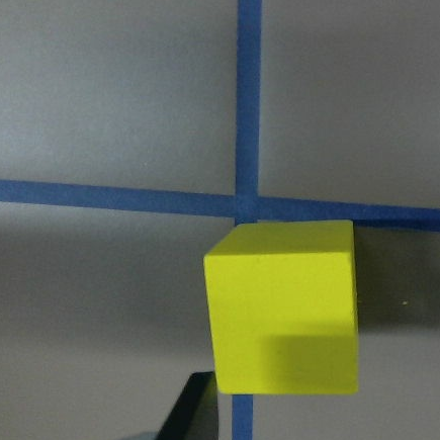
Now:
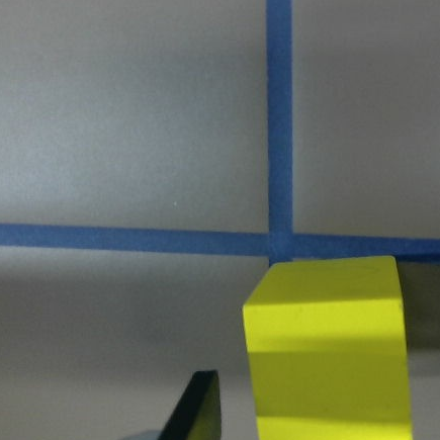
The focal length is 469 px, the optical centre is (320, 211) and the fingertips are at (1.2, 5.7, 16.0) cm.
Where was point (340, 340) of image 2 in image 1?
[293, 288]
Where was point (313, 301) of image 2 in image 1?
[269, 253]
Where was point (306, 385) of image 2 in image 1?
[261, 330]
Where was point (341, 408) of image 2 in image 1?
[292, 351]
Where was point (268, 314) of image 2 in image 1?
[227, 263]
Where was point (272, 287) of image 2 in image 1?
[234, 242]
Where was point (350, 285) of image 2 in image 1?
[306, 242]
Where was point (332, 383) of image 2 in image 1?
[284, 329]
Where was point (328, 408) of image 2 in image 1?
[280, 351]
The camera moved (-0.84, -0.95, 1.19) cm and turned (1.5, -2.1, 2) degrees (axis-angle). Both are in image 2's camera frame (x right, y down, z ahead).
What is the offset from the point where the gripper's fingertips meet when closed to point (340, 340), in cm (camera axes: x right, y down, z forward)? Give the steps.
In image 1: (293, 288)
Lens distortion: small
Without the rotation = (293, 288) rotated by (-1.5, 2.1, -2) degrees = (313, 301)
Parallax in y = 301 - 340 = -39 px
Pixels from centre = 301 - 211 = 90 px
Depth = (focal length * move down - pixels from centre * move ahead) / parallax = (469 * (-0.95) - 90 * 1.19) / (-39) = (-445.55 - 107.1) / (-39) = -552.65 / (-39) = 14.2 cm
Right of the camera = (x - centre x) * depth / focal length = (340 - 320) * 14.2 / 469 = 0.6 cm
Down from the camera = (y - centre y) * depth / focal length = (340 - 211) * 14.2 / 469 = 3.9 cm
From the fingertips = (right, down, depth) - fingertips = (0.6, 3.9, 14.2) - (1.2, 5.7, 16.0) = (-0.6, -1.8, -1.8) cm
If I closed now, would that point be between the fingertips? no
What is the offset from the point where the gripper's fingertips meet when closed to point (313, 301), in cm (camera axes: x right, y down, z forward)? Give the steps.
In image 1: (269, 253)
Lens distortion: small
Without the rotation = (269, 253) rotated by (-1.5, 2.1, -2) degrees = (288, 267)
Parallax in y = 267 - 301 = -34 px
Pixels from centre = 267 - 211 = 56 px
Depth = (focal length * move down - pixels from centre * move ahead) / parallax = (469 * (-0.95) - 56 * 1.19) / (-34) = (-445.55 - 66.64) / (-34) = -512.19 / (-34) = 15.1 cm
Right of the camera = (x - centre x) * depth / focal length = (313 - 320) * 15.1 / 469 = -0.2 cm
Down from the camera = (y - centre y) * depth / focal length = (301 - 211) * 15.1 / 469 = 2.9 cm
From the fingertips = (right, down, depth) - fingertips = (-0.2, 2.9, 15.1) - (1.2, 5.7, 16.0) = (-1.4, -2.8, -0.9) cm
If I closed now, would that point be between the fingertips? no
